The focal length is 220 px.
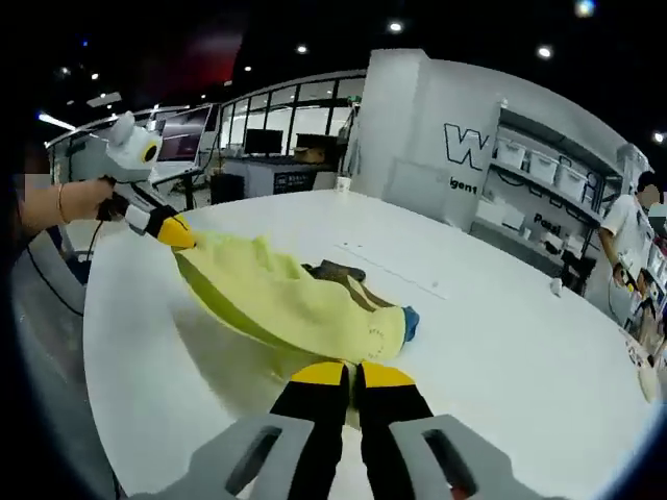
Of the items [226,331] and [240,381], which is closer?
[240,381]

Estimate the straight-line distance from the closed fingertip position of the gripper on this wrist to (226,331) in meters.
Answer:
0.13

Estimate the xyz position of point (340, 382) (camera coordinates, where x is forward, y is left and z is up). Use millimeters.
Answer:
(86, 2, -55)

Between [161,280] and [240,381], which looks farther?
[161,280]

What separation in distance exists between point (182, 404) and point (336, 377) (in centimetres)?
14.5

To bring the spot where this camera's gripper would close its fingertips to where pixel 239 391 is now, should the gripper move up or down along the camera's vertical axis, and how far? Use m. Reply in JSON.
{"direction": "down", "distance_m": 0.042}

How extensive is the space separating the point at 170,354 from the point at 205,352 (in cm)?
5.2

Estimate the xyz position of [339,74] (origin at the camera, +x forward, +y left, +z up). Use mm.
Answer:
(1904, 53, 2175)

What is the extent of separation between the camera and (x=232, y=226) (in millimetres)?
370

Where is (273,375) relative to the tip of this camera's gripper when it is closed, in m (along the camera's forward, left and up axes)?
(0.010, 0.062, -0.029)

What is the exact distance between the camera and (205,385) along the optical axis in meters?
0.13

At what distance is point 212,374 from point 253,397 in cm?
4.7

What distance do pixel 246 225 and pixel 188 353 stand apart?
25.7 centimetres

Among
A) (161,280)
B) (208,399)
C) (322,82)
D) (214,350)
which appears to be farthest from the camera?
(322,82)

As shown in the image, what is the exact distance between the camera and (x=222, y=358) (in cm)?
14.9

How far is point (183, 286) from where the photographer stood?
9.39 inches

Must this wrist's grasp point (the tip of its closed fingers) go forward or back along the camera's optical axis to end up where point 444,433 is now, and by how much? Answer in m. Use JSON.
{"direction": "back", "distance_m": 0.084}

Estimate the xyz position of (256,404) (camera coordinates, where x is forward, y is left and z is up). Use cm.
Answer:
(11.8, 6.0, -10.0)

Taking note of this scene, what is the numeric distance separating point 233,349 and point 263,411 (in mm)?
65

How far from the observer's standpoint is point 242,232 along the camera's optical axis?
0.34 m

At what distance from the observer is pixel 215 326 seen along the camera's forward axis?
0.587ft

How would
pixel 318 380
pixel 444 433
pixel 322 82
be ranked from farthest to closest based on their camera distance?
pixel 322 82, pixel 318 380, pixel 444 433

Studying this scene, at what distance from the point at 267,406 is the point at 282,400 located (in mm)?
71

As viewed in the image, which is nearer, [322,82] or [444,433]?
[444,433]

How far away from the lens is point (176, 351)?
15.6 cm

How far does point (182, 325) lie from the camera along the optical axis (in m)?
0.18

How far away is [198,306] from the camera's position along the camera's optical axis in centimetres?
20.4
